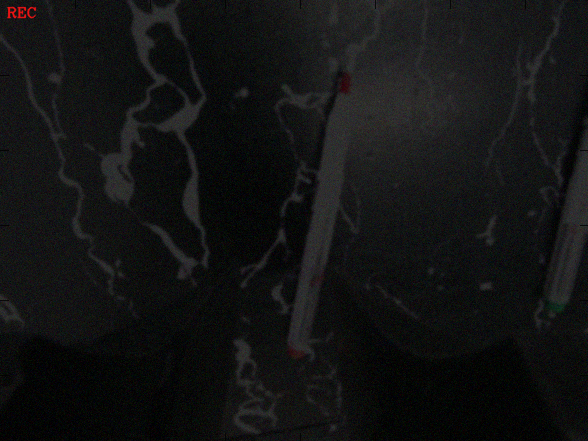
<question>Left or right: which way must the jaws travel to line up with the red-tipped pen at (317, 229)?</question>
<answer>right</answer>
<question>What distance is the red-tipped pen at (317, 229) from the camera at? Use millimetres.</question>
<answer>144</answer>
